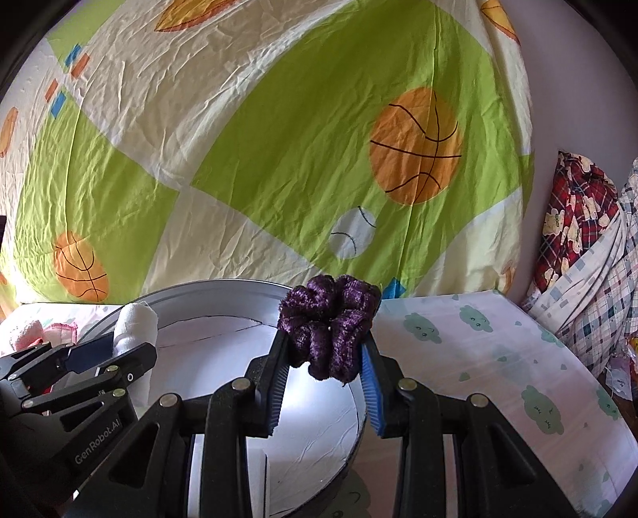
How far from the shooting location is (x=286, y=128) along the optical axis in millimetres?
250

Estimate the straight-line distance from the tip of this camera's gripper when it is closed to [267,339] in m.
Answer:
0.153

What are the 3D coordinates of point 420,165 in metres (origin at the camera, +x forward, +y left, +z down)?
(0.276, -0.127, -0.141)

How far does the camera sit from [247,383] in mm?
75

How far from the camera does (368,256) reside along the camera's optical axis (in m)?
0.328

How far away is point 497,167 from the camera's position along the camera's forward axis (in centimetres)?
25.8

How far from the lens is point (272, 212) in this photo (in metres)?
0.298

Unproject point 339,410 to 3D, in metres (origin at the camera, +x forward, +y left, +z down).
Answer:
(0.178, -0.015, 0.111)

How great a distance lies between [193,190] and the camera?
25.9cm

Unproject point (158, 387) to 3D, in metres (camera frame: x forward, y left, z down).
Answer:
(0.185, 0.162, 0.112)

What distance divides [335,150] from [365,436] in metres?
0.299

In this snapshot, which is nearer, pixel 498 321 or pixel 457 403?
pixel 457 403

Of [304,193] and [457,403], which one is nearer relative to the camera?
[457,403]

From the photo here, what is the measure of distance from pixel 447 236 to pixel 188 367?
1.221ft

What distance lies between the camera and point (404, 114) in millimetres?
248

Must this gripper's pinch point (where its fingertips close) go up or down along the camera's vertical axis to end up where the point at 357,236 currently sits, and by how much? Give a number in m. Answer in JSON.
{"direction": "up", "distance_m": 0.085}

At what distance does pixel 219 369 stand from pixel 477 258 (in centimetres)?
38.7

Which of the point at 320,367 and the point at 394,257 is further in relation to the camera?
the point at 394,257

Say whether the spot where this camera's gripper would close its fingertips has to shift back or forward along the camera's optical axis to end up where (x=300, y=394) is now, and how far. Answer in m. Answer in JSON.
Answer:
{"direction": "forward", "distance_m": 0.066}

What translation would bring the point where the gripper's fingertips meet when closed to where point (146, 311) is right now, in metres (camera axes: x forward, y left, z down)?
(0.027, 0.139, -0.007)

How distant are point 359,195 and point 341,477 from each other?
0.287 metres

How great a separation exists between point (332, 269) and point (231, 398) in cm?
27.3

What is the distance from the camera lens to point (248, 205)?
0.951 ft

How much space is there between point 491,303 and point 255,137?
1.364 ft

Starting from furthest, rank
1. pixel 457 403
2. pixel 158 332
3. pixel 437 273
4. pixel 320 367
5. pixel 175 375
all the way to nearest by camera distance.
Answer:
1. pixel 437 273
2. pixel 158 332
3. pixel 175 375
4. pixel 320 367
5. pixel 457 403

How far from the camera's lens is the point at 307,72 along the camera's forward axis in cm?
21.2

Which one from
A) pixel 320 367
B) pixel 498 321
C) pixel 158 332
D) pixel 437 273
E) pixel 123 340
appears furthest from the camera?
pixel 437 273
